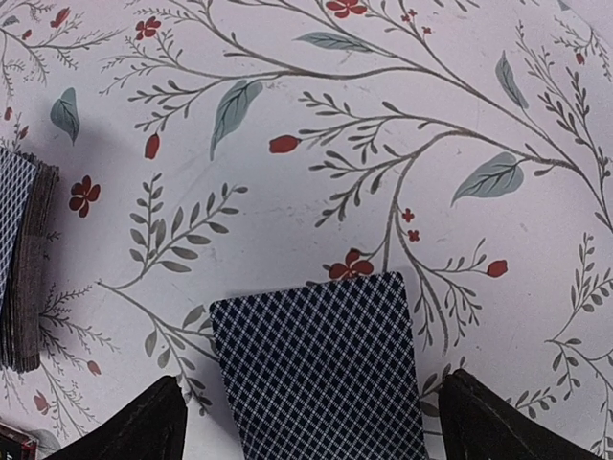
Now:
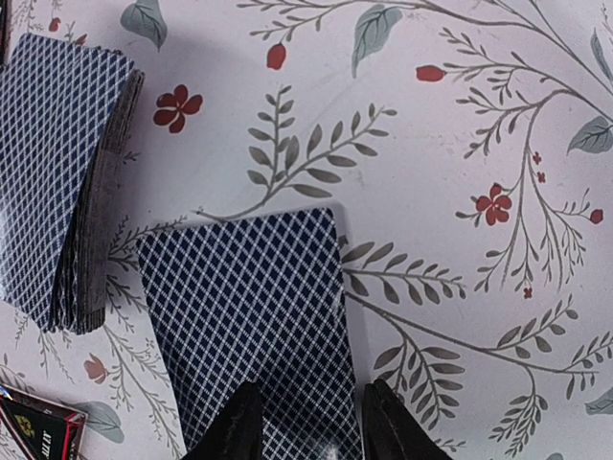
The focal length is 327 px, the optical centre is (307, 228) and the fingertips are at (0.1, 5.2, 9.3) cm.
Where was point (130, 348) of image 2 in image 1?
[62, 387]
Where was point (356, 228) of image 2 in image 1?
[212, 298]
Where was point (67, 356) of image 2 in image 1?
[22, 391]
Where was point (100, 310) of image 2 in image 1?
[34, 355]
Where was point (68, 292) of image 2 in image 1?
[8, 341]
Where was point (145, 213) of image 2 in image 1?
[65, 281]
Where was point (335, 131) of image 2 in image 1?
[193, 212]
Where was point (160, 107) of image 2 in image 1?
[73, 195]
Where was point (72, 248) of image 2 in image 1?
[9, 308]
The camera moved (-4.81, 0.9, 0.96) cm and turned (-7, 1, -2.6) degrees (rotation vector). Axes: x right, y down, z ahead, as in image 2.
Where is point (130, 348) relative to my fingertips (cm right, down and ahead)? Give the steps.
Same point in image 1: (62, 387)
Lens distortion: too large to triangulate
Depth ≈ 9.7 cm
Right of the camera ≈ -6.2 cm
Down from the camera ≈ 4.2 cm
From the fingertips = (right, down, depth) − fingertips = (-6.2, 4.2, 9.7) − (0.1, 5.2, 9.3) = (-6.3, -1.0, 0.4) cm
Between the fingers? no
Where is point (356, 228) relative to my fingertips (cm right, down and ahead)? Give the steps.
Same point in image 1: (212, 298)
Lens distortion: small
With the camera's turn undone = (212, 298) rotated by (7, -1, 2.6) degrees = (205, 253)
Shift in x = 205 − 356 = -151 px
Pixels from centre = 205 − 307 = -102 px
Depth = (focal length × move right − pixels from centre × move ahead) ÷ shift = (327 × (-4.81) − (-102) × 0.96) ÷ (-151) = (-1572.87 − (-97.92)) ÷ (-151) = -1474.95 ÷ (-151) = 9.8 cm
Right of the camera = (x − centre x) × depth ÷ focal length = (356 − 307) × 9.8 ÷ 327 = 1.5 cm
Down from the camera = (y − centre y) × depth ÷ focal length = (228 − 228) × 9.8 ÷ 327 = 0.0 cm
From the fingertips = (right, down, depth) − fingertips = (1.5, 0.0, 9.8) − (0.1, 5.2, 9.3) = (1.4, -5.2, 0.5) cm
Between the fingers? no
